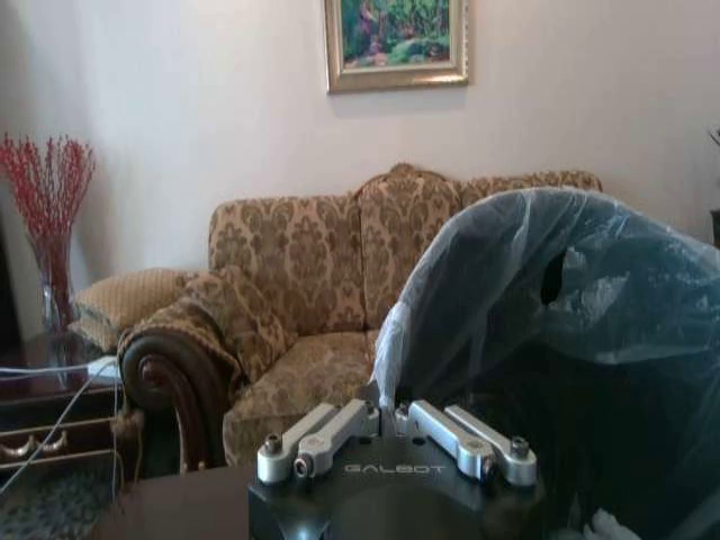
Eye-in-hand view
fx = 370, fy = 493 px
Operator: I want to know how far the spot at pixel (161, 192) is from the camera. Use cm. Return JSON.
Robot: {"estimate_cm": 203.7}
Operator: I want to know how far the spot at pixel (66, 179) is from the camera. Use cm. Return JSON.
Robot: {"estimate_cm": 191.0}
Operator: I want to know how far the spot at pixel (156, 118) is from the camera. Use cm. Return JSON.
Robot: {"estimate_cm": 199.9}
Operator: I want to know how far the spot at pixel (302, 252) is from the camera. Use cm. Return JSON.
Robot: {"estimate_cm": 180.2}
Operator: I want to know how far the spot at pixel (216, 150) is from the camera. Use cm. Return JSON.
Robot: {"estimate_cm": 204.0}
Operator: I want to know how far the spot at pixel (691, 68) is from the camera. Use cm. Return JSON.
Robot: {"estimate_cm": 220.1}
